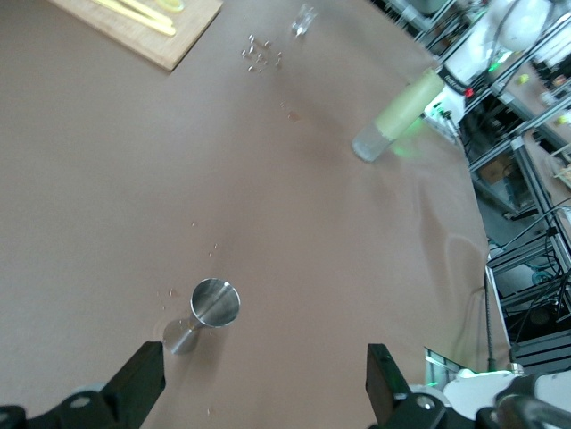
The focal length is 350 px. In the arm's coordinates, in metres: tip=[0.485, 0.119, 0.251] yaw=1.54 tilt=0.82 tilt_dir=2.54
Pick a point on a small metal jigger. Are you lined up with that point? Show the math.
Small metal jigger: pixel (215, 299)
Spot straight below the gripper: (154, 399)
Offset right in the image ≈ 0.024 m
Offset up in the image ≈ 0.082 m
Image right, in the arm's axes = (cos(yaw), sin(yaw)) = (cos(1.54), sin(1.54)) = (0.031, 1.000)
Image up, in the arm's axes = (-sin(yaw), cos(yaw)) = (-1.000, 0.031)
Move = offset right · image right + offset up · image up = 0.024 · (0.031, 1.000) + 0.082 · (-1.000, 0.031) = (-0.081, 0.027) m
Goal = tip + move = (0.485, 0.119) + (-0.081, 0.027) = (0.404, 0.146) m
Length of the move = √((-0.081)² + 0.027²) = 0.085 m
Lined up (within 0.02 m)? 0.085 ≥ 0.02, so no
